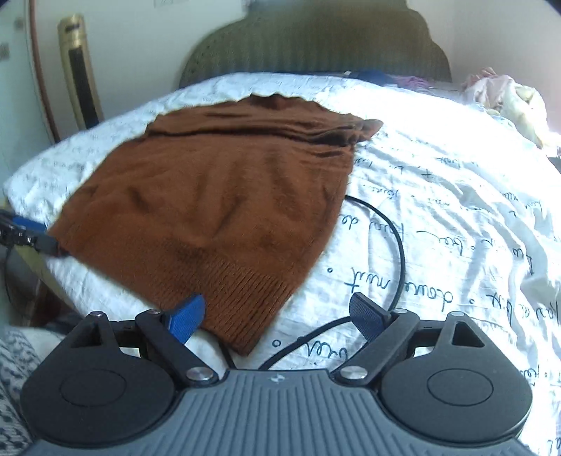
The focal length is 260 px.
**Question:** i need the depth for point (124,256)
Use cm.
**Answer:** approx. 21.1 centimeters

**Question:** What's the distance between point (124,256) and point (500,205) in cm?
**Answer:** approx. 42.2 centimeters

**Question:** Estimate the distance from the camera to point (262,32). Use cm.
**Answer:** approx. 105.4 centimeters

**Question:** I'd like the distance from the camera to point (88,196). Use cm.
**Answer:** approx. 29.3 centimeters

